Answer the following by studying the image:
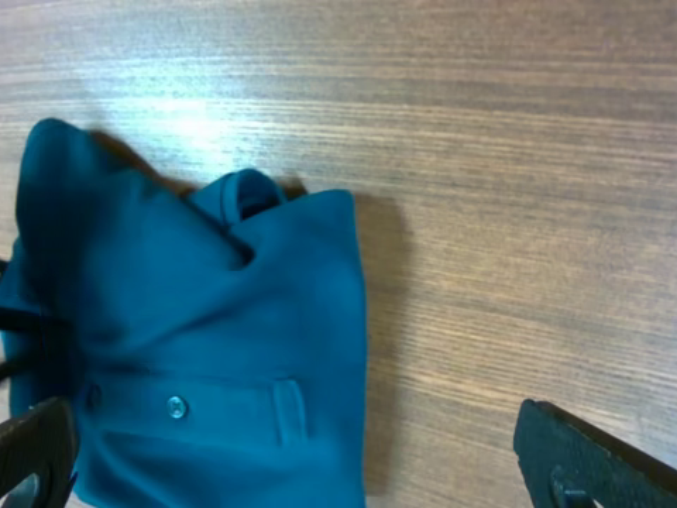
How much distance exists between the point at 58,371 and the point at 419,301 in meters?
0.208

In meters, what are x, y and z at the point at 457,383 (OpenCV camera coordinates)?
(0.063, 0.069, 0.250)

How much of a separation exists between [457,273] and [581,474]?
16.9 cm

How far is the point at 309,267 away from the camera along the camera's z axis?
0.221 metres

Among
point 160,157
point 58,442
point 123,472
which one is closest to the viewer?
point 58,442

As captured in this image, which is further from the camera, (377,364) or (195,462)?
(377,364)

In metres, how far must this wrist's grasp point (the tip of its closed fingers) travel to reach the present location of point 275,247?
0.136

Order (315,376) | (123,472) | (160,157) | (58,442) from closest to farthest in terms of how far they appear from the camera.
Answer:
(58,442) < (315,376) < (123,472) < (160,157)

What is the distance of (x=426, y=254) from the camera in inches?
9.71

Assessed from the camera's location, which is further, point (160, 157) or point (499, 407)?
point (160, 157)

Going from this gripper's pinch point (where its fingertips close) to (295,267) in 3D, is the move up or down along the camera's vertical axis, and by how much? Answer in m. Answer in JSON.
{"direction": "up", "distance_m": 0.028}

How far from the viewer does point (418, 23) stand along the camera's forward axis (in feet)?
0.769

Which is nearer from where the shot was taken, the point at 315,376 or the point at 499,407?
the point at 315,376

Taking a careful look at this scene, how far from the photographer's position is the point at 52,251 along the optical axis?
256 mm

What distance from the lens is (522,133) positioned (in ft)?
0.745

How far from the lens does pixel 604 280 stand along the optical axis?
22.5cm

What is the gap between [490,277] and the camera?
0.239 metres

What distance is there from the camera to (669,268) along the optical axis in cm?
21.7

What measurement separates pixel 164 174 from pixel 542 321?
0.769ft

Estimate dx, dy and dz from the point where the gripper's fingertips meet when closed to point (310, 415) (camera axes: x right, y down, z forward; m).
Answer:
(-0.006, 0.041, 0.119)

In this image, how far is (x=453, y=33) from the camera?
230mm

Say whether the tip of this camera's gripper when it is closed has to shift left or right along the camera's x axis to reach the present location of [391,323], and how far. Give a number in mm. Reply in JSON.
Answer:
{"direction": "right", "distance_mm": 36}

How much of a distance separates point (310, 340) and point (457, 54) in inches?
6.25

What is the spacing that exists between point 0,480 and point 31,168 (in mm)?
243

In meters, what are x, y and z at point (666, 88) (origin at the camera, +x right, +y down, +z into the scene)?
(0.144, -0.073, 0.210)

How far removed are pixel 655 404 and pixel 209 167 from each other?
10.43 inches

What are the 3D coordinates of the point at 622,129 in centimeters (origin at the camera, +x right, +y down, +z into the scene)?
(12.9, -5.7, 21.6)
